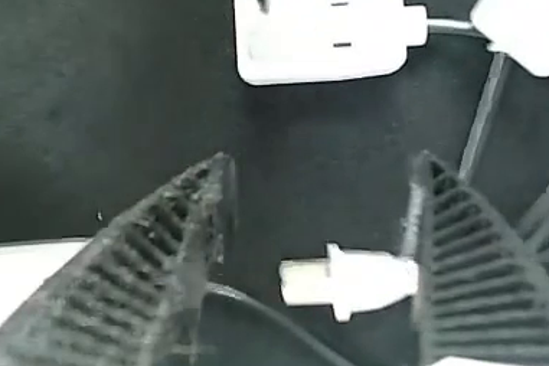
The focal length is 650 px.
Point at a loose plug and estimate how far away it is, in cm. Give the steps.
Position in the image: (343, 281)
Opposite edges: (341, 322), (352, 249)
Span in pixels = √((352 − 341)² + (322 − 249)²) = 74 px
True span ≈ 2.3 cm
Distance = focal length × true span ÷ span in pixels = 650 × 2.3 ÷ 74 = 20.2 cm
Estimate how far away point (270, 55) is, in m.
0.188
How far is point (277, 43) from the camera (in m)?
0.188
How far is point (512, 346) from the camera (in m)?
0.086
